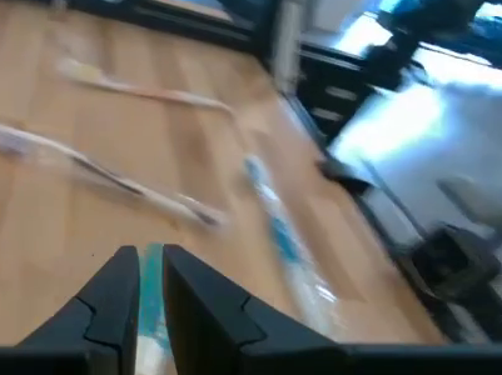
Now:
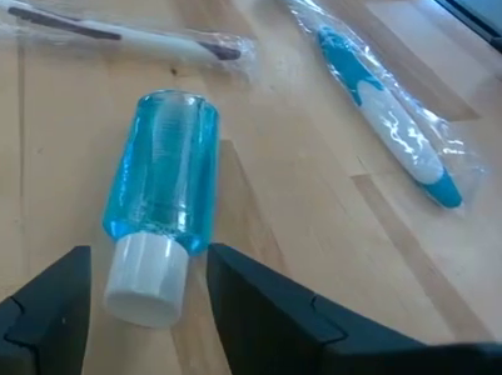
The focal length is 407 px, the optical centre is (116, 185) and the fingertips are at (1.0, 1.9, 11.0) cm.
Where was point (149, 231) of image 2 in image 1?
[148, 336]
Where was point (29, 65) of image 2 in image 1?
[78, 195]
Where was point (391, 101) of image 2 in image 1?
[305, 279]
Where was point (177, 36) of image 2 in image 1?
[179, 202]
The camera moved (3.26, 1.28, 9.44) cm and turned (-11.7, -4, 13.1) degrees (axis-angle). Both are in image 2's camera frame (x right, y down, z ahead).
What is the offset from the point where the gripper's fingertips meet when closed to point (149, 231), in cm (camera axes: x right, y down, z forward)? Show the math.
In image 1: (148, 336)
Lens distortion: small
Corrected for the turn = (148, 336) rotated by (11.7, 4, -13.1) degrees = (197, 235)
Disparity in x = 197 - 149 = 48 px
Pixels from centre = 197 - 116 = 81 px
Depth = (focal length * move right - pixels from centre * move ahead) / disparity = (407 * 3.26 - 81 * 9.44) / 48 = (1326.82 - 764.64) / 48 = 562.18 / 48 = 11.7 cm
Right of the camera = (x - centre x) * depth / focal length = (149 - 116) * 11.7 / 407 = 0.9 cm
Down from the camera = (y - centre y) * depth / focal length = (231 - 185) * 11.7 / 407 = 1.3 cm
Offset = (right, down, depth) - fingertips = (0.9, 1.3, 11.7) - (1.0, 1.9, 11.0) = (-0.1, -0.6, 0.7) cm
Between the fingers? maybe
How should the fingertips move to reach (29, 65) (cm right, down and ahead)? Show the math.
In image 1: (78, 195)
Lens distortion: small
Corrected for the turn = (78, 195) rotated by (11.7, 4, -13.1) degrees = (100, 117)
Disparity in x = 100 - 29 = 71 px
Pixels from centre = 100 - 116 = -16 px
Depth = (focal length * move right - pixels from centre * move ahead) / disparity = (407 * 3.26 - (-16) * 9.44) / 71 = (1326.82 - (-151.04)) / 71 = 1477.86 / 71 = 20.8 cm
Right of the camera = (x - centre x) * depth / focal length = (29 - 116) * 20.8 / 407 = -4.4 cm
Down from the camera = (y - centre y) * depth / focal length = (65 - 185) * 20.8 / 407 = -6.1 cm
Offset = (right, down, depth) - fingertips = (-4.4, -6.1, 20.8) - (1.0, 1.9, 11.0) = (-5.4, -8.0, 9.8) cm
Between the fingers? no
